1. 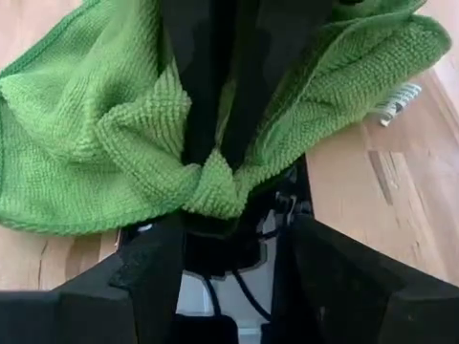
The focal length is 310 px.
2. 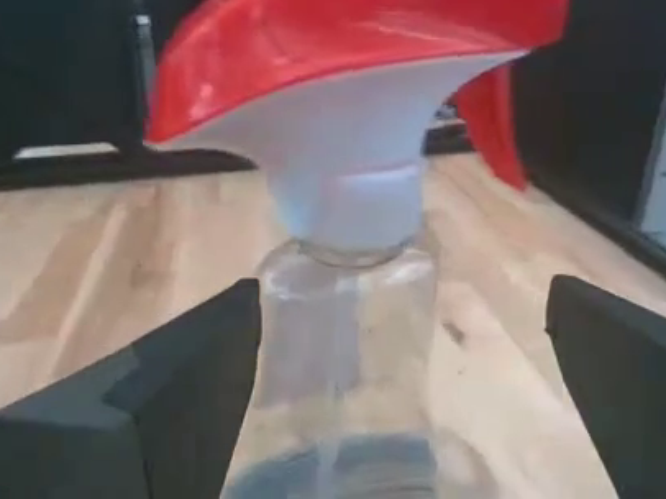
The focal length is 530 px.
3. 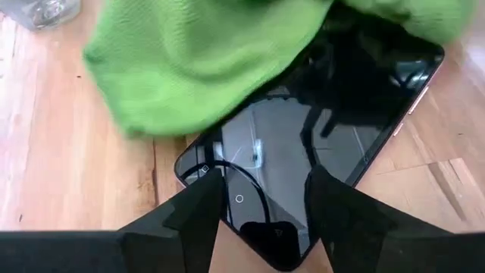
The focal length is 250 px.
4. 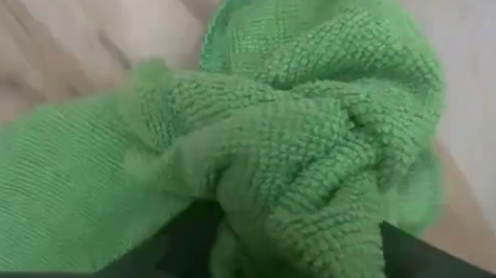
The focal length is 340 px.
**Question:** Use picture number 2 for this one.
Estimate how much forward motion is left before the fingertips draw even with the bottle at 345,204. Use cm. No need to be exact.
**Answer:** 2 centimeters.

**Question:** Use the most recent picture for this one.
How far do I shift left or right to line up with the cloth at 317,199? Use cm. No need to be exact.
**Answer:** Right by 1 centimeter.

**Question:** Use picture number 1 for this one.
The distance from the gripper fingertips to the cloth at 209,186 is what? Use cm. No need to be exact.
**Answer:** 2 centimeters.

